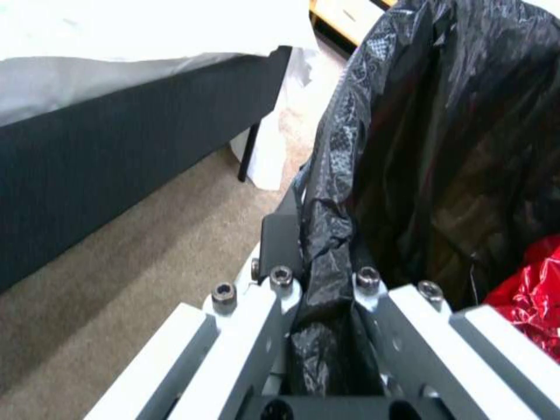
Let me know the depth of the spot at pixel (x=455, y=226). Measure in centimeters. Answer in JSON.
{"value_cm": 21.5}
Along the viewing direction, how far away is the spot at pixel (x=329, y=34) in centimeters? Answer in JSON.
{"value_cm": 217.5}
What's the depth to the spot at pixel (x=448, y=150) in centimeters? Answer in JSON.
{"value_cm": 18.7}
